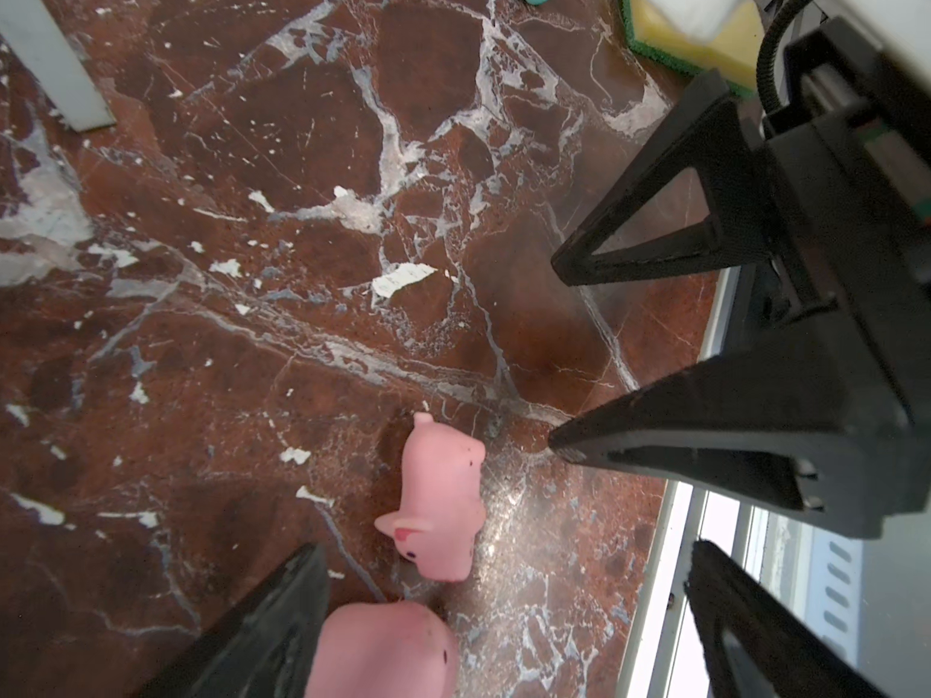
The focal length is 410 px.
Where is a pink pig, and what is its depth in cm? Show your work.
Location: (439, 518)
Opposite edges: (402, 486), (485, 517)
Size in pixels = √((485 − 402)² + (517 − 486)²) = 89 px
Physical size ≈ 2.8 cm
Depth = focal length × physical size ÷ size in pixels = 410 × 2.8 ÷ 89 = 12.9 cm
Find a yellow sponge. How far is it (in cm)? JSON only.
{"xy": [640, 20], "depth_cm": 26.1}
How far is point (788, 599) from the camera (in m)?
0.20
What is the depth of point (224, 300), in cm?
14.3
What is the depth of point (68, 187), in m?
0.13
